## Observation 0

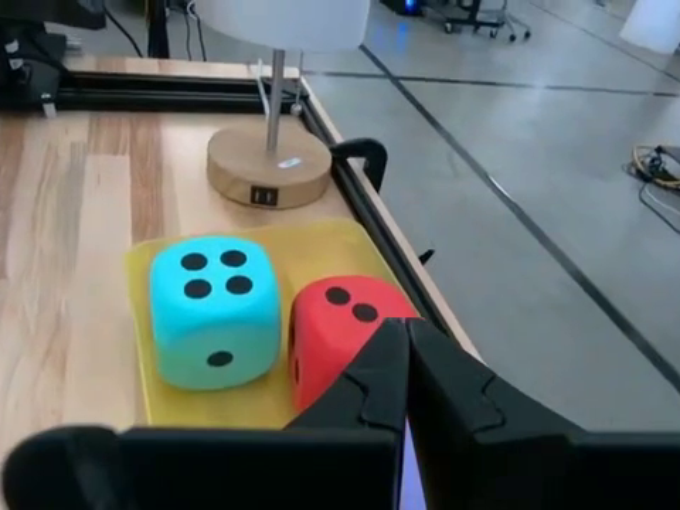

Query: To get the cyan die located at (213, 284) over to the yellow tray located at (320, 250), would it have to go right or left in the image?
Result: right
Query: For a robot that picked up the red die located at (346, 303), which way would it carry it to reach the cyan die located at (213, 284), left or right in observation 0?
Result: left
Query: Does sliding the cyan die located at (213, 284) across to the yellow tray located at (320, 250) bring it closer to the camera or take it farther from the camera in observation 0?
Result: farther
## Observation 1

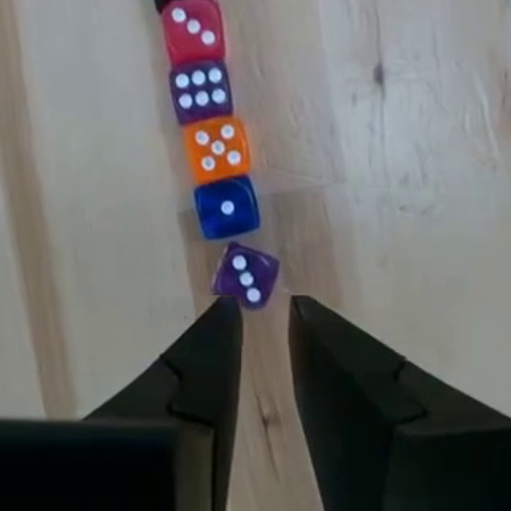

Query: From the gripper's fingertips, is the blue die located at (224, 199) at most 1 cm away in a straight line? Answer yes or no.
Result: no
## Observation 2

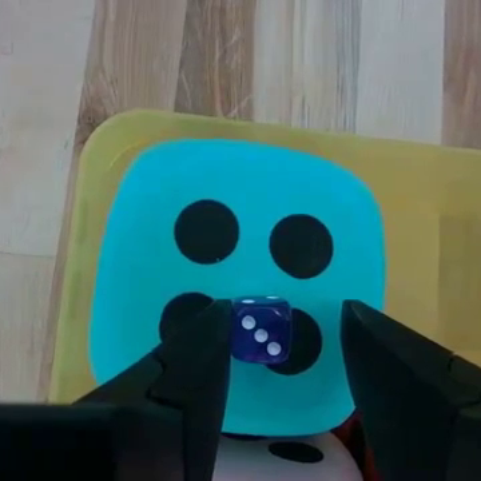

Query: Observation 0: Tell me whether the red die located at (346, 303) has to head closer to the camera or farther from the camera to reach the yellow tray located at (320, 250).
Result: farther
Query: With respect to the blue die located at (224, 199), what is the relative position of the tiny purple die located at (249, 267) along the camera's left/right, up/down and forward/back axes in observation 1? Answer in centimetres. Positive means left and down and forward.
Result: (-0.6, 1.6, 0.2)
